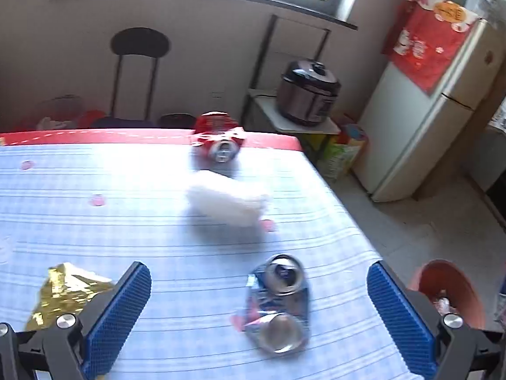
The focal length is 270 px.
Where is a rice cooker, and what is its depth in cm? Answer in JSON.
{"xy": [309, 88], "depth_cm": 111.6}
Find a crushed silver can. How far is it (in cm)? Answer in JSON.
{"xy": [277, 297], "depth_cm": 33.1}
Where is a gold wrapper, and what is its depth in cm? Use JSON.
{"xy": [69, 287], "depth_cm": 24.1}
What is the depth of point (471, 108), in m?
1.278
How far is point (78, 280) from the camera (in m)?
0.253
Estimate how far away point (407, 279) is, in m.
1.351
